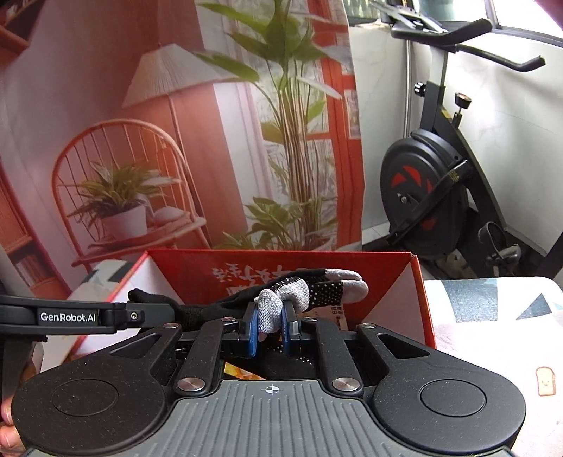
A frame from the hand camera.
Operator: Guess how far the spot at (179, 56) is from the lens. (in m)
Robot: 0.468 m
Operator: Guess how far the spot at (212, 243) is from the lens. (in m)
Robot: 0.770 m
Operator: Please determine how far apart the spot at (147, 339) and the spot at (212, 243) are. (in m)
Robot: 0.702 m
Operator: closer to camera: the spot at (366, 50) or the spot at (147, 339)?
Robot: The spot at (147, 339)
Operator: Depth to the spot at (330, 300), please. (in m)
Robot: 0.155 m
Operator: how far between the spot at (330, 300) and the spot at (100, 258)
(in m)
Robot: 0.775 m
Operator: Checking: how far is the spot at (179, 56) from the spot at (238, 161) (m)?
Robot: 0.317 m
